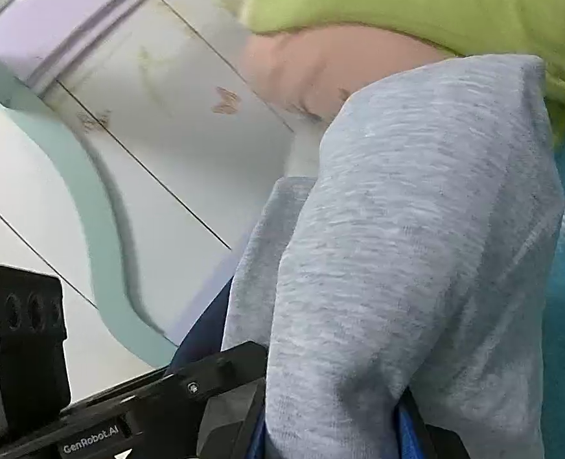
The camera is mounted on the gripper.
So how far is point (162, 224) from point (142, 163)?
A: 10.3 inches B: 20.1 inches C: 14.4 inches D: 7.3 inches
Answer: D
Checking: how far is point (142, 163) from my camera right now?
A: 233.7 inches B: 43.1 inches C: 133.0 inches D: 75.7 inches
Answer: B
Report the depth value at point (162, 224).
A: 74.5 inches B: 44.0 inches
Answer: B
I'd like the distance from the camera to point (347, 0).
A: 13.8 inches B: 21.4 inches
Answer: B
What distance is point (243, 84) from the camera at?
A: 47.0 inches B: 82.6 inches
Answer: A
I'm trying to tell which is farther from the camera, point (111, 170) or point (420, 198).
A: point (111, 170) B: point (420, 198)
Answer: A
